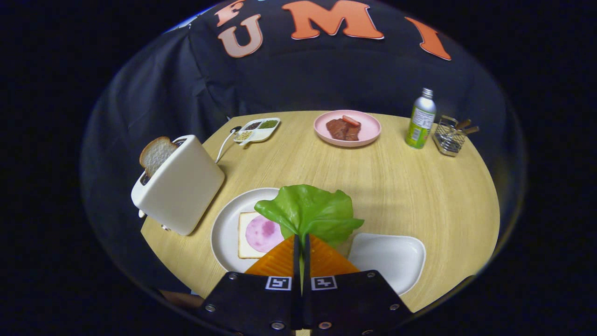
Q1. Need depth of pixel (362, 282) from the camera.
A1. 2.2 inches

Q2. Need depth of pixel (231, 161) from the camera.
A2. 17.3 inches

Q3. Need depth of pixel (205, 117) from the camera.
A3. 32.4 inches

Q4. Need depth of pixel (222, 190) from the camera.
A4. 14.0 inches

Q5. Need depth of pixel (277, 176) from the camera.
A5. 14.2 inches

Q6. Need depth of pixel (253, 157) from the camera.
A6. 17.1 inches

